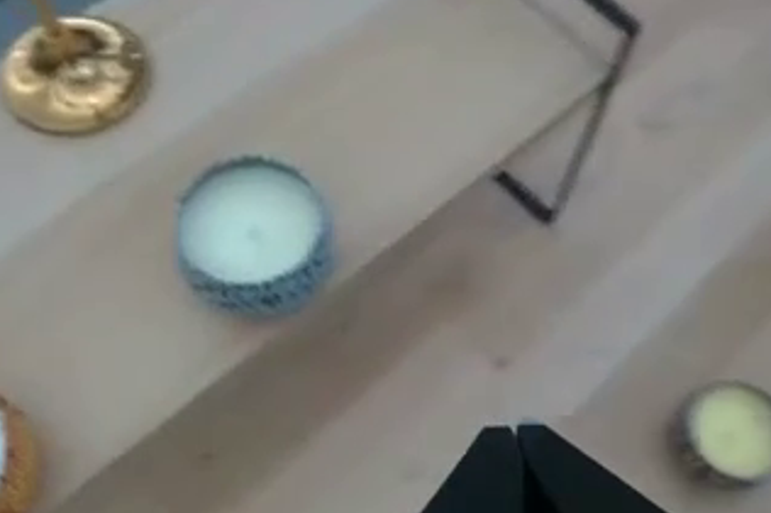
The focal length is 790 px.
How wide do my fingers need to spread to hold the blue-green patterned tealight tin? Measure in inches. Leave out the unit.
2.3
